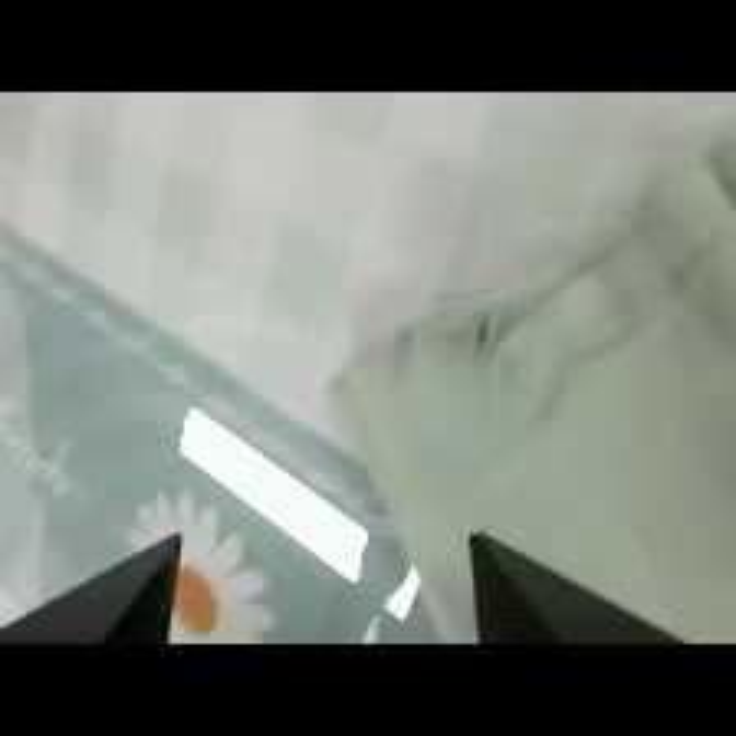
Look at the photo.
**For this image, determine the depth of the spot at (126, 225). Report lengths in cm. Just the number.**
41.6

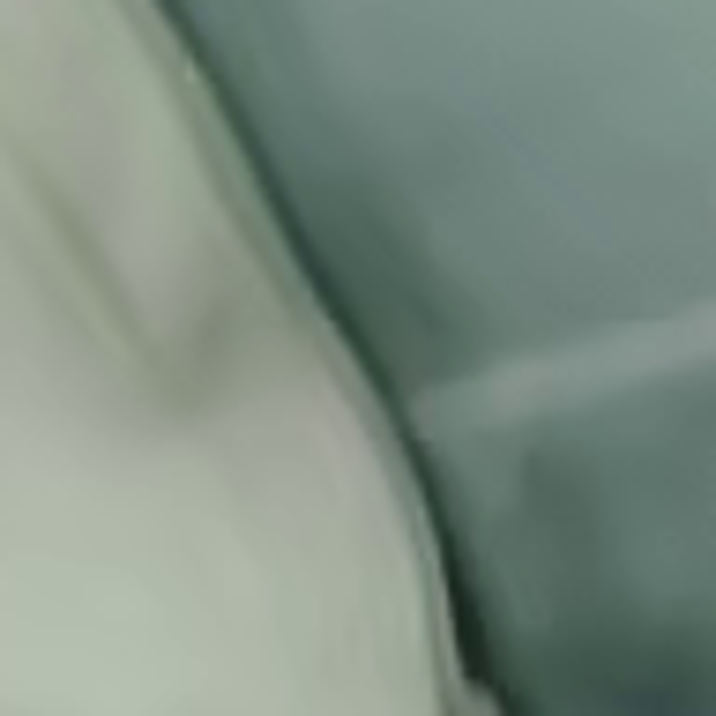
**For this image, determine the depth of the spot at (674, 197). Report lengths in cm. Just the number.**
14.3

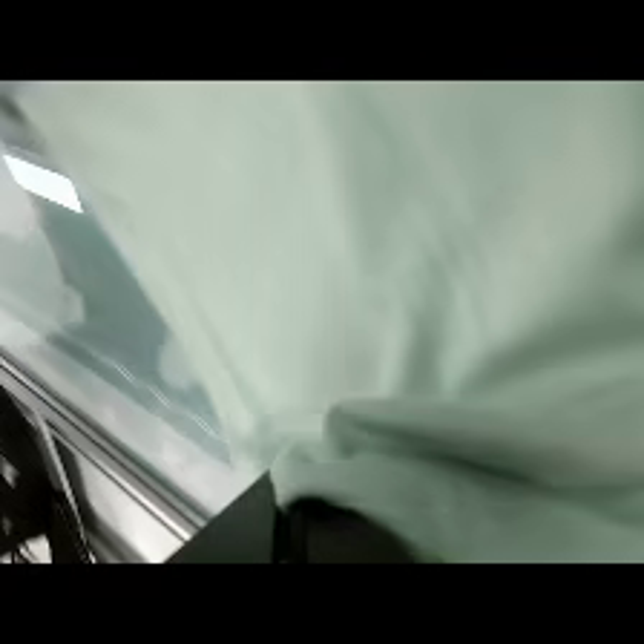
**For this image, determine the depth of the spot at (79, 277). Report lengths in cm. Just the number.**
41.1

